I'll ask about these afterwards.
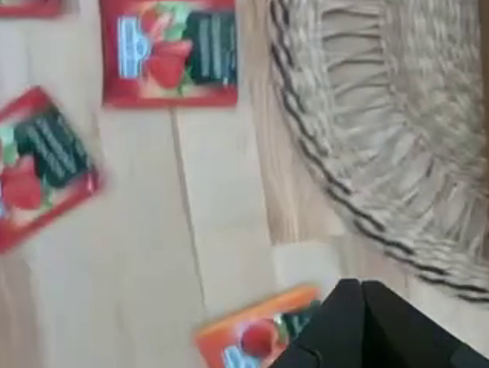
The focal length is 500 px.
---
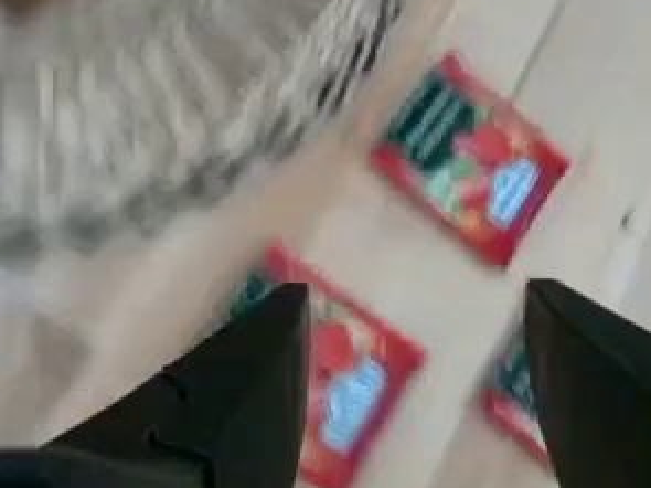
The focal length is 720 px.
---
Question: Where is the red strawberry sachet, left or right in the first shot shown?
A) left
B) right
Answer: A)

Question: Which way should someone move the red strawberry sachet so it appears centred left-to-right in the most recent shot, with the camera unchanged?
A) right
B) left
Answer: B)

